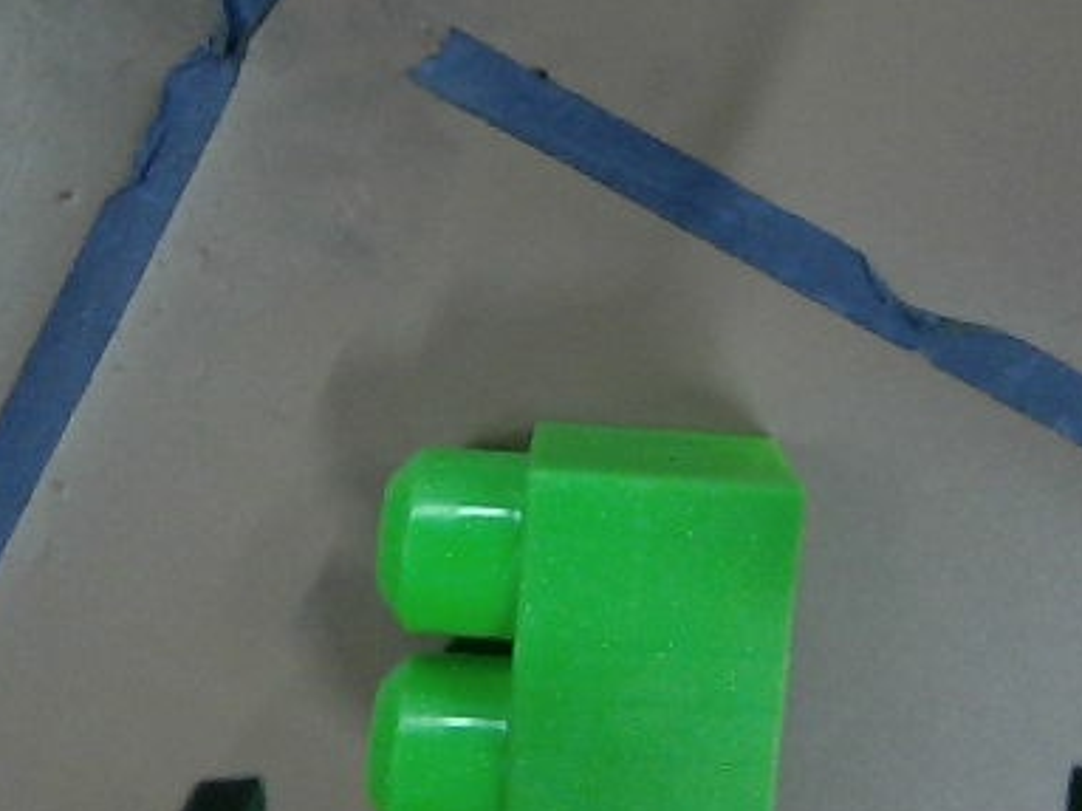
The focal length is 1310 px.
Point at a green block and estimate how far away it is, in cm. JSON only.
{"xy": [628, 555], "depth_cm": 17.3}
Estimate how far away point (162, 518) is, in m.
0.206
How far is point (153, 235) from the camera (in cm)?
20.0
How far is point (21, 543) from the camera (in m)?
0.207
